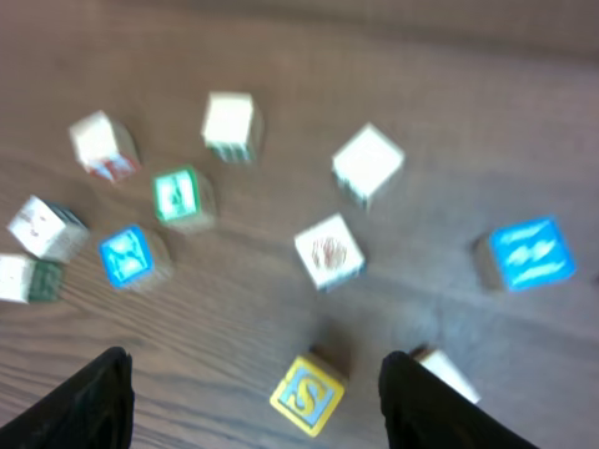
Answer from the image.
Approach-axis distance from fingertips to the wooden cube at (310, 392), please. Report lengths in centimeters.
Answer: 8.6
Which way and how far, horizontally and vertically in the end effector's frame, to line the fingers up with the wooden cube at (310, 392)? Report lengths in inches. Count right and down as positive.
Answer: +0.9, +3.9
